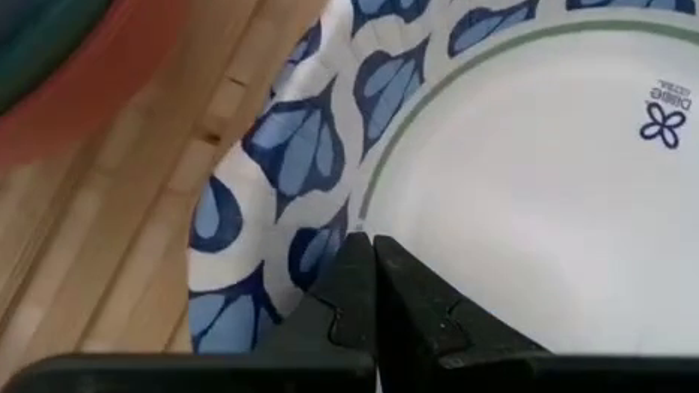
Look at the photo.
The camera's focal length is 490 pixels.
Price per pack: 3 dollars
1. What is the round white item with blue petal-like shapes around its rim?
A disposable plate or bowl
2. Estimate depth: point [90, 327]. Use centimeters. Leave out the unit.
15.8
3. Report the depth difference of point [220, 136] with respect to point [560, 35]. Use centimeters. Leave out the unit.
2.6
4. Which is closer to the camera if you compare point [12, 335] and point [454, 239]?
point [454, 239]
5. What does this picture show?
A black gripper is at the edge of a white disposable plate or bowl with a blue patterned rim, on a wooden surface with a reddish-orange object in the corner.
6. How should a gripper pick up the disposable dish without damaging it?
Pinch it gently by the rim so that it doesn't bend or crumple.
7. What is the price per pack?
3 dollars
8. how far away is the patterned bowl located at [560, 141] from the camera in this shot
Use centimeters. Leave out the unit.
14.1
